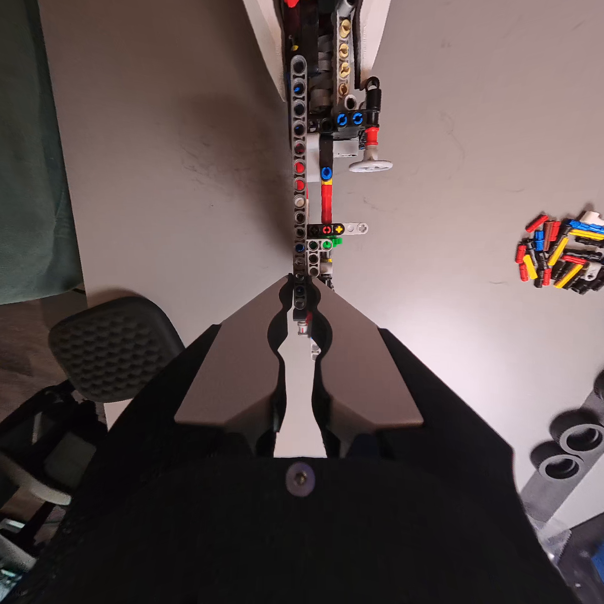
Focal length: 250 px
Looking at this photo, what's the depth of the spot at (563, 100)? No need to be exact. Around 18 cm.
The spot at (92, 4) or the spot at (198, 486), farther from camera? That's the spot at (92, 4).
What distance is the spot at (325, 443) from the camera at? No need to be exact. Approximately 33 cm.
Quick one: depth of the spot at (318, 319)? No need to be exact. It's roughly 10 cm from the lens.
